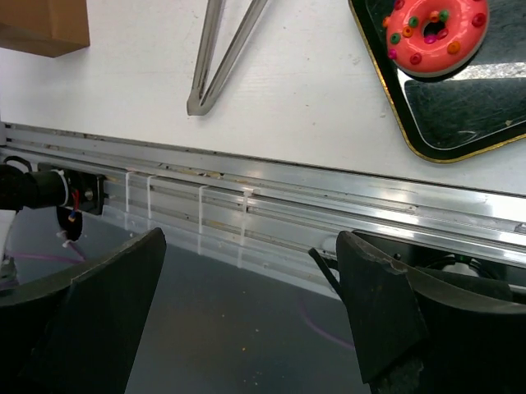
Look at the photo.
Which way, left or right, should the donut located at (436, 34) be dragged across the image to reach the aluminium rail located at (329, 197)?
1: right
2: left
2
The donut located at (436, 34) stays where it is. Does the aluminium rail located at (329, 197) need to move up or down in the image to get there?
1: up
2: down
1
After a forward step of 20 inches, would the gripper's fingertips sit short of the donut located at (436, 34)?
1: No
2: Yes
1
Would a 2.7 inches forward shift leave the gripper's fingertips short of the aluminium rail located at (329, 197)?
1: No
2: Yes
2
